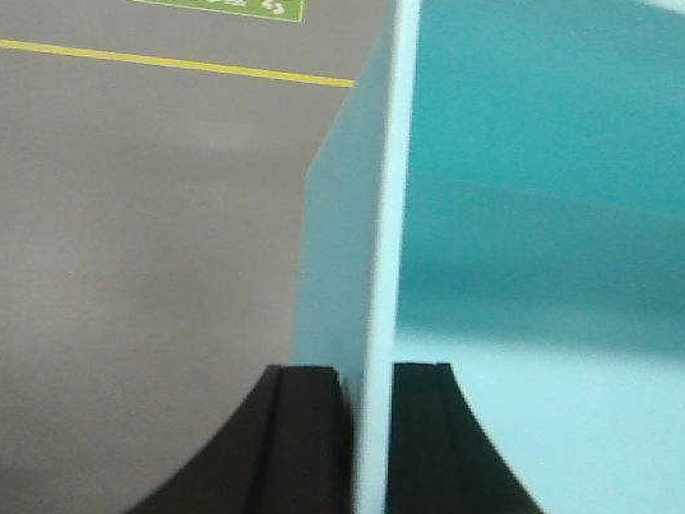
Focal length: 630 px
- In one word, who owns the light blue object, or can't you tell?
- Unknown
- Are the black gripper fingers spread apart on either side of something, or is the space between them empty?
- They are on either side of a light blue wall.
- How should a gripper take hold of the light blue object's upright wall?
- Close one finger on each side of the wall and squeeze gently.
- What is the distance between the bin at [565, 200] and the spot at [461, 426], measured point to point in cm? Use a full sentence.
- Measured in 3D, the distance from the bin at [565, 200] to the spot at [461, 426] is 17.2 cm.
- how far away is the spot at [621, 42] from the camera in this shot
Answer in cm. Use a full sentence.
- The estimated depth of the spot at [621, 42] from the camera is 15.1 cm.
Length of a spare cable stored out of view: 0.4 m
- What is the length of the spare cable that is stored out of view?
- It is 0.4 m.
